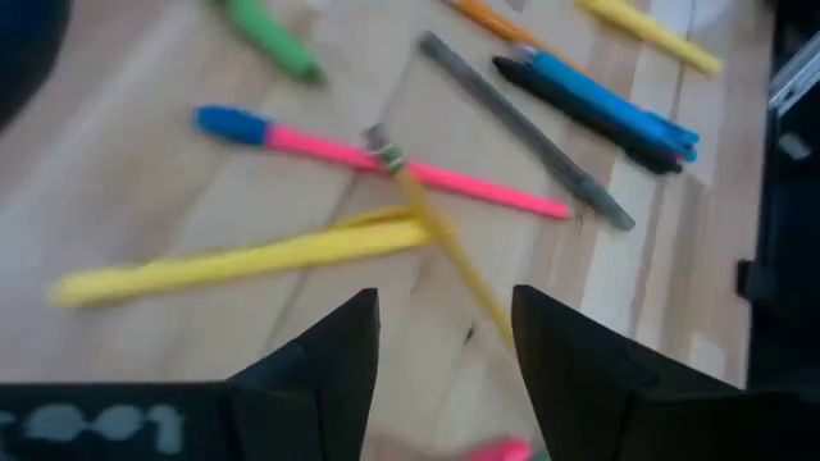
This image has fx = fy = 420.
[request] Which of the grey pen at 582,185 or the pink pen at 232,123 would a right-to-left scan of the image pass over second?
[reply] The pink pen.
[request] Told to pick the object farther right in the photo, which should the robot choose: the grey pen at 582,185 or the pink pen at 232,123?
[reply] The grey pen.
